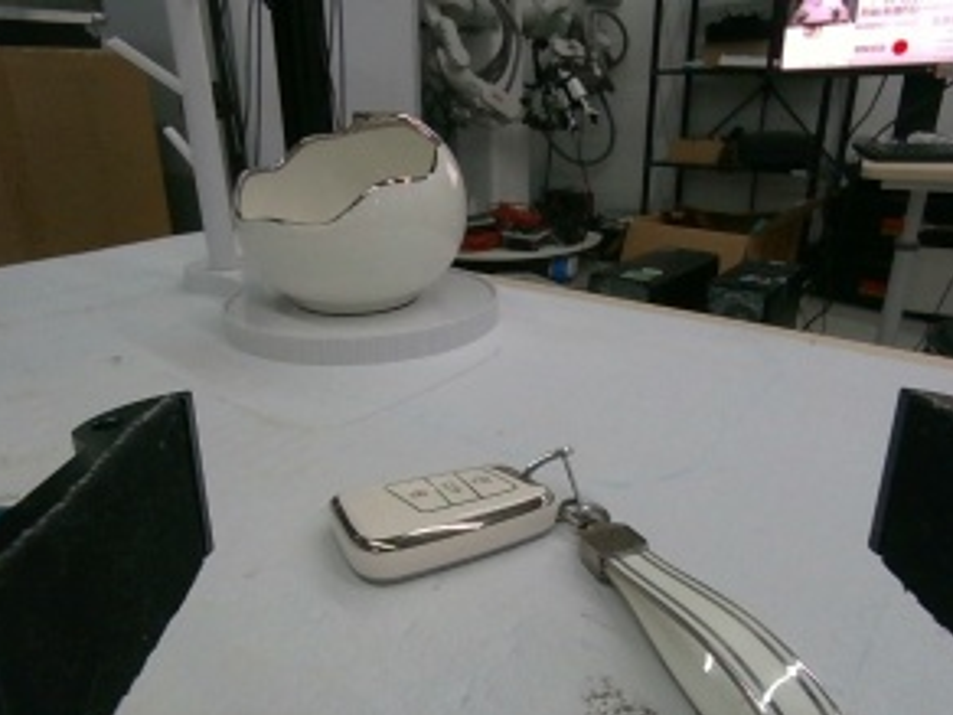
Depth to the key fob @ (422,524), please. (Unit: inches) About 8.3 in
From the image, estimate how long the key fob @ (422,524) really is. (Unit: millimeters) About 68 mm
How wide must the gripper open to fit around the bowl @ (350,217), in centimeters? About 13.0 cm
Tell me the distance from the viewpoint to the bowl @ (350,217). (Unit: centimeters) About 35.8 cm
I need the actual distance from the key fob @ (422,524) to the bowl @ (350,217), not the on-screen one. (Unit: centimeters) About 20.0 cm
